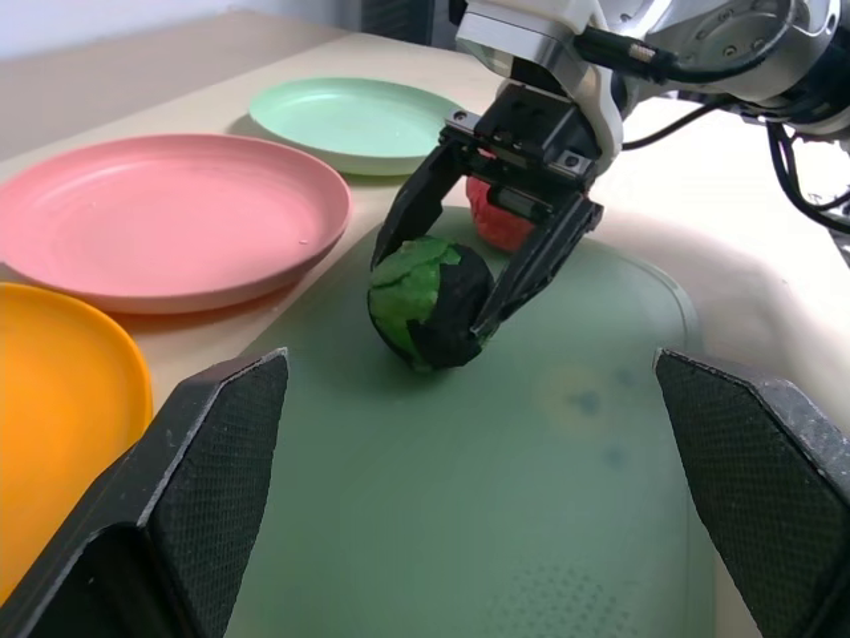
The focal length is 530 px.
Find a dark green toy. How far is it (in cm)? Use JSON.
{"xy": [429, 289], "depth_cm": 21.3}
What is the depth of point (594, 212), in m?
0.229
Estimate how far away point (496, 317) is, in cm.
22.0
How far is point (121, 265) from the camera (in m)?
0.279
